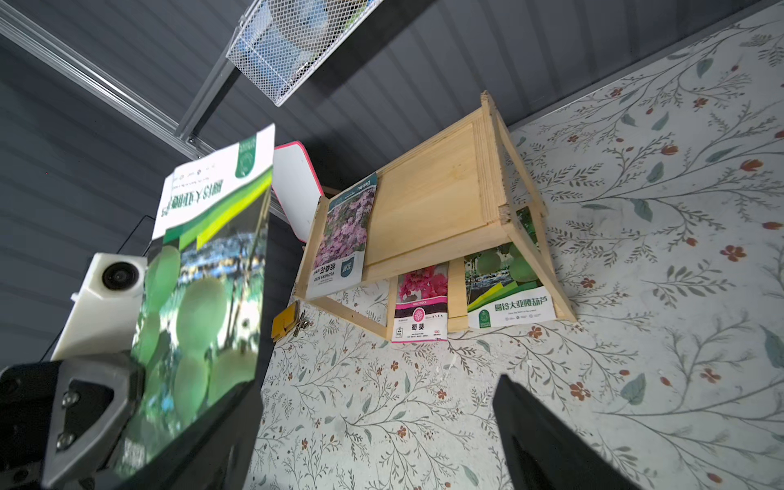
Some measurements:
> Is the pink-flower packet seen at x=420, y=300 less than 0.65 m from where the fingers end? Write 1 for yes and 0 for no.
1
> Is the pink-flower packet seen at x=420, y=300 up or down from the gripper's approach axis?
Down.
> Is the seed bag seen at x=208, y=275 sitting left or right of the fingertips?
Left.
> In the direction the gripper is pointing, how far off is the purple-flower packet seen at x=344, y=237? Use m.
About 0.293 m.
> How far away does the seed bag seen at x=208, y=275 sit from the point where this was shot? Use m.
About 0.153 m.
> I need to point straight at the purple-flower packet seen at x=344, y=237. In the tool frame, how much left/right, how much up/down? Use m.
0.054 m to the left, 0.086 m down.
